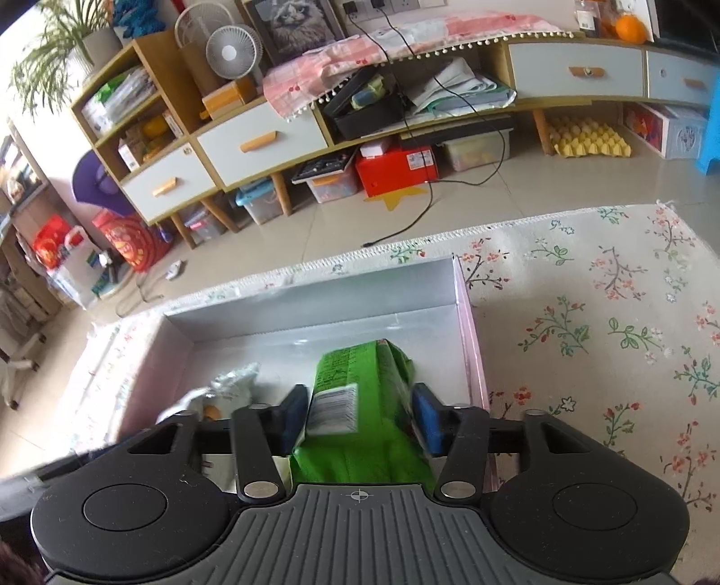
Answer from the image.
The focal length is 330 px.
[request] Estimate the camera's range to the box floor at pixel [288, 342].
[reply] 0.255 m.
[request] Estimate the camera's range to point [233, 58].
[reply] 0.728 m.
[request] Estimate the camera's range to the white packet at pixel [230, 387].
[reply] 0.211 m.
[request] Estimate the camera's range to the green bag at pixel [364, 387].
[reply] 0.118 m.
